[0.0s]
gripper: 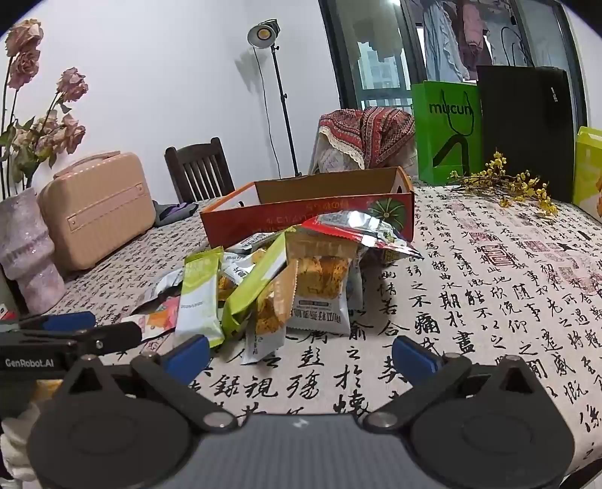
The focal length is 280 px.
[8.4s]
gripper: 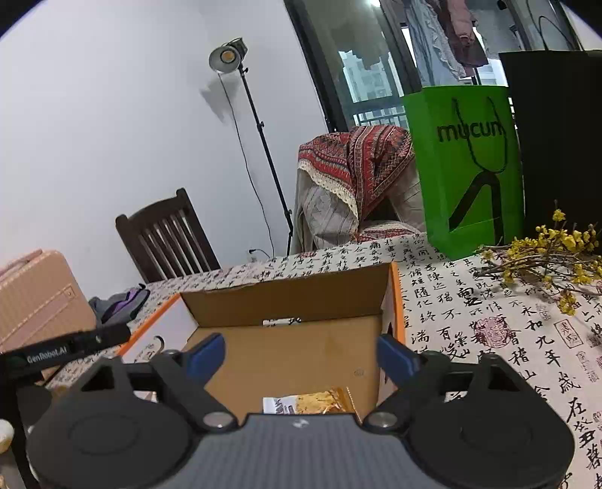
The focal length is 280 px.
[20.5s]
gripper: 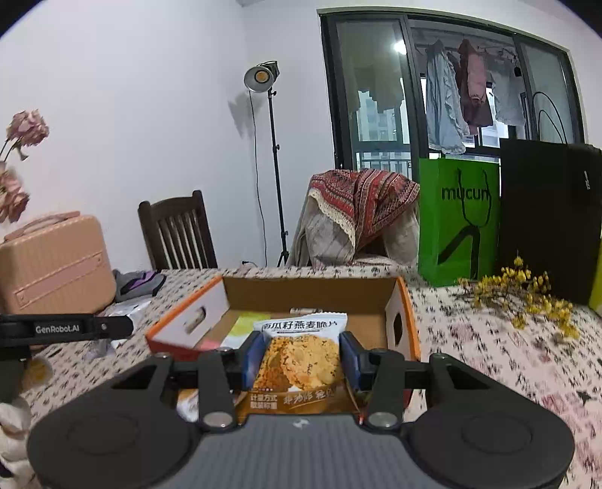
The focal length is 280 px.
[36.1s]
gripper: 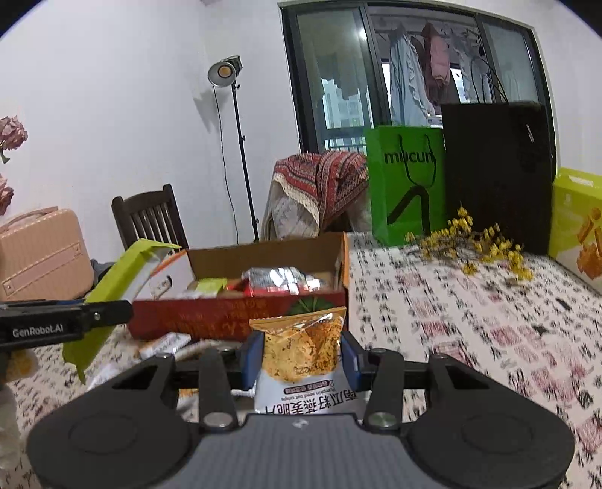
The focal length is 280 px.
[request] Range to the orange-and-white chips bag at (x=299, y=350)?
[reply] Approx. 5.4 inches.
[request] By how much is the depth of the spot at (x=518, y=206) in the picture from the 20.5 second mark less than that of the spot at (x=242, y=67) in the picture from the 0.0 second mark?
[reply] 43.7 inches.
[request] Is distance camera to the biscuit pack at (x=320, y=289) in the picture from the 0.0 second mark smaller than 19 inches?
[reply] Yes.
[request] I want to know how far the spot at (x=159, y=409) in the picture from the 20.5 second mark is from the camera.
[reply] Approx. 2.2 inches.
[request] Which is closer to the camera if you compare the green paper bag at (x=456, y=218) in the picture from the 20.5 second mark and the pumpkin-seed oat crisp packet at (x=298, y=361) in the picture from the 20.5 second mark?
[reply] The pumpkin-seed oat crisp packet.
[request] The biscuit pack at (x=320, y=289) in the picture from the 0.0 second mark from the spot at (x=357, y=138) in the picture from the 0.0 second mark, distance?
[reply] Approx. 45.6 inches.
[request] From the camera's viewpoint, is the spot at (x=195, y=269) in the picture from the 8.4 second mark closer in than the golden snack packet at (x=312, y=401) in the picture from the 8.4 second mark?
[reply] No.
